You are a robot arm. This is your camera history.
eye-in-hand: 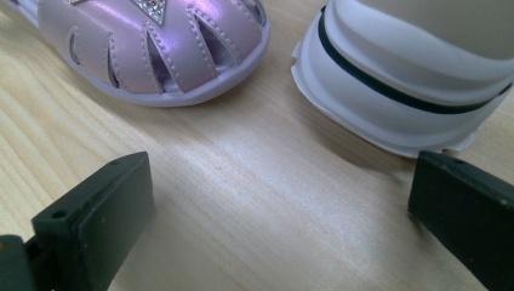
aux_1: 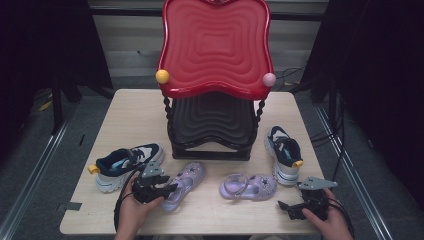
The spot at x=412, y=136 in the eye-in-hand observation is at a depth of 90 mm.
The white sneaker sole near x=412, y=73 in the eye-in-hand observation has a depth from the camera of 76 mm.
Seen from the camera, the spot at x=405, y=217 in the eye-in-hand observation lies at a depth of 95 mm.
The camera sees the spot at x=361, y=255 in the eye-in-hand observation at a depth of 90 mm.
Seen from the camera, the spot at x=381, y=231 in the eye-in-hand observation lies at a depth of 93 mm.
